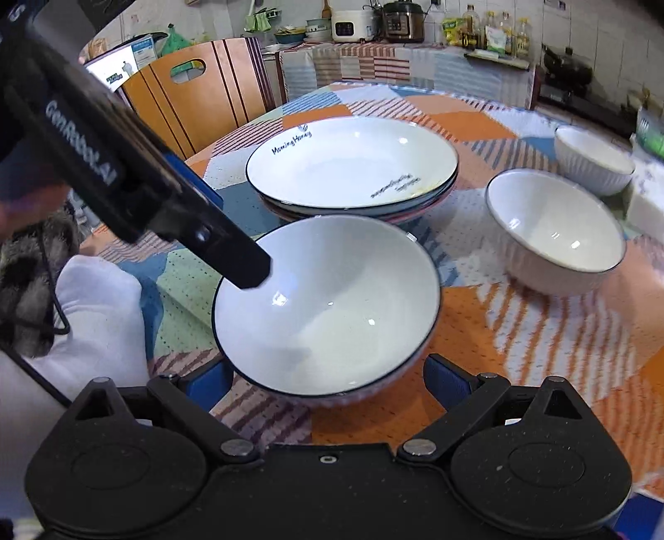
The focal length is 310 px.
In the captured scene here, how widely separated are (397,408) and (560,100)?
139.3 cm

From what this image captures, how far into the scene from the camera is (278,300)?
0.636 feet

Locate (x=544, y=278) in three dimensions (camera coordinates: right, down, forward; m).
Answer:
(0.137, -0.007, 0.162)

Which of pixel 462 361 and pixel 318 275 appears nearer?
pixel 462 361

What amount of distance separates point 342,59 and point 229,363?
5.269 feet

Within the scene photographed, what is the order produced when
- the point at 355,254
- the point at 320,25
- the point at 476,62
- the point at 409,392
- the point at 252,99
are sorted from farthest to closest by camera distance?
the point at 320,25, the point at 476,62, the point at 252,99, the point at 355,254, the point at 409,392

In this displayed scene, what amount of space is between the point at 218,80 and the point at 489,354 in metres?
0.796

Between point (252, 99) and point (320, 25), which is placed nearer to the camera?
point (252, 99)

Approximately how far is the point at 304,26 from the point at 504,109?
5.713 feet

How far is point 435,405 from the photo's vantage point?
161mm

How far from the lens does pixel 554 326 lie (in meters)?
0.178

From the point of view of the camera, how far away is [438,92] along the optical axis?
0.543 metres

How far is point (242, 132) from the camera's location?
0.500 m

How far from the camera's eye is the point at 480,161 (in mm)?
335

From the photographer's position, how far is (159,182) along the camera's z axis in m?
0.088

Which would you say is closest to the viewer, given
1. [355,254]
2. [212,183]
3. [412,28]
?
[355,254]

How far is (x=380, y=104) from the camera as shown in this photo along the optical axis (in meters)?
0.505

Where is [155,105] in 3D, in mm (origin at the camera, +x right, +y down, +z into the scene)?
(-380, -407, 519)

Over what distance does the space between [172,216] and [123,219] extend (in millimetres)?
19

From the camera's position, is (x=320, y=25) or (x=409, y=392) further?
(x=320, y=25)

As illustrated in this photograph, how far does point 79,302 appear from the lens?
177 mm

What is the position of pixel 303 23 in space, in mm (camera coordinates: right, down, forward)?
(-156, -1725, 1460)

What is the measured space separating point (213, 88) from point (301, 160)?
0.517 m
